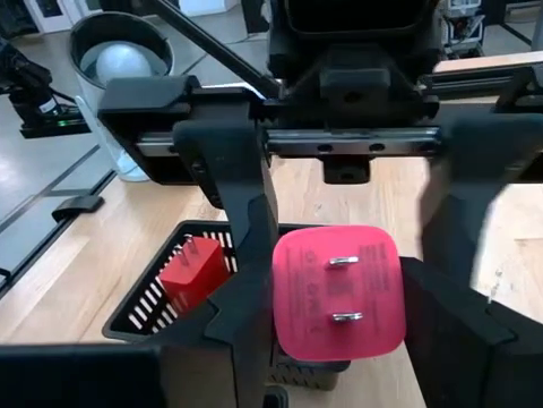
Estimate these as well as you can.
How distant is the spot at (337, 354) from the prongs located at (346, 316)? Approximately 10 millimetres.
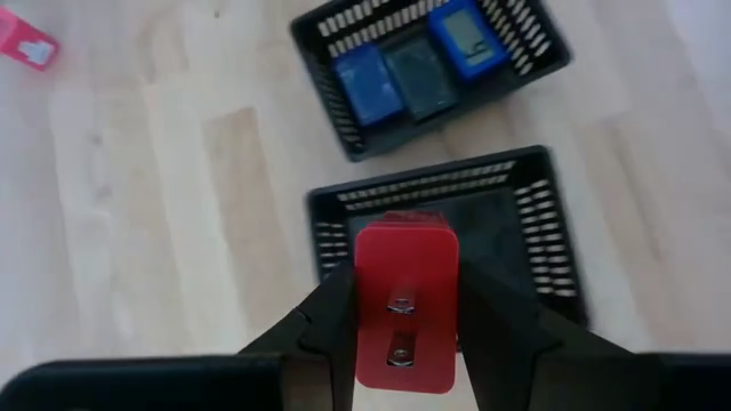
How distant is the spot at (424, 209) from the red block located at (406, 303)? Approximately 188 millimetres.
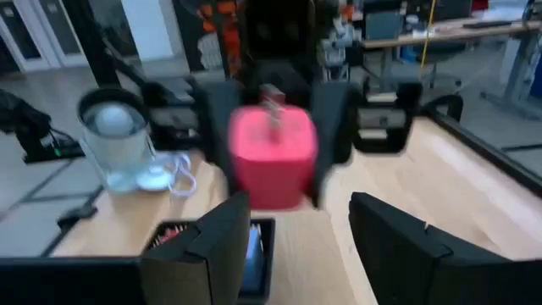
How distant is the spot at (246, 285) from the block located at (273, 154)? Approximately 233 millimetres.
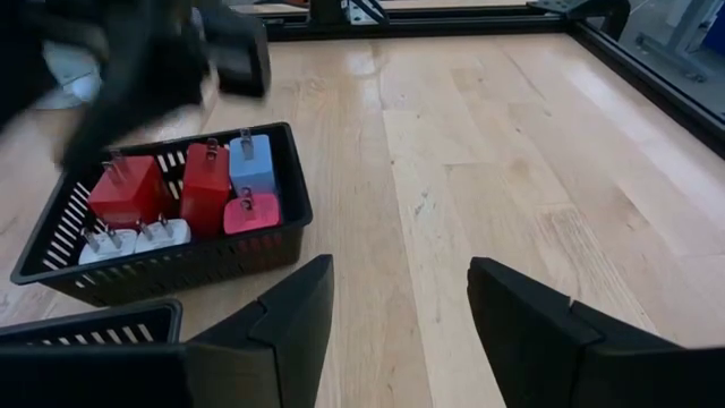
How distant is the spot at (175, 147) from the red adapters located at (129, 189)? Approximately 50 millimetres.
